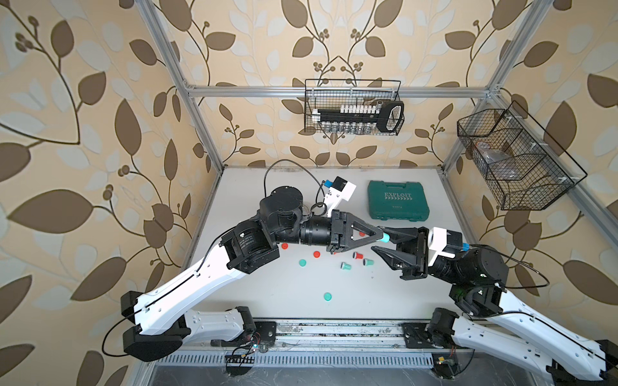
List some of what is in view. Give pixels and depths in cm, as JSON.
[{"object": "plastic bag in basket", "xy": [500, 163], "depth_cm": 70.7}]
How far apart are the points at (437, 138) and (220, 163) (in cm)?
108.4
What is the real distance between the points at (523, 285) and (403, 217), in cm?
44.4
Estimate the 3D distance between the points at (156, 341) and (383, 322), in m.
0.648
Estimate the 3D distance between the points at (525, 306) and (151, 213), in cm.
101.9
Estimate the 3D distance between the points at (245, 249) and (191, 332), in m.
0.247
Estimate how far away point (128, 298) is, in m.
0.410
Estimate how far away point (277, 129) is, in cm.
108.5
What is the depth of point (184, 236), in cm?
96.9
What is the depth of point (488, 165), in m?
0.712
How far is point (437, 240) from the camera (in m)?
0.391
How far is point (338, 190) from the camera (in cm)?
47.5
